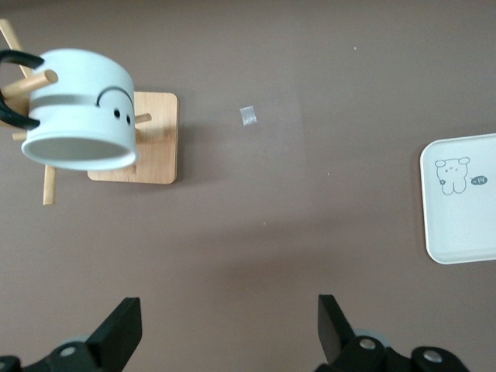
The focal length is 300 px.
How far does the hand have to reach forward to get level with the black handle seen at x=8, y=116? (in inches) A rough figure will do. Don't use digits.
Answer:
Three inches.
Which way and how far, horizontally and vertically, to line the fingers up with the black handle seen at x=8, y=116? (in inches) A rough figure will do. Don't use digits.
Answer:
Left: seven inches, up: four inches.
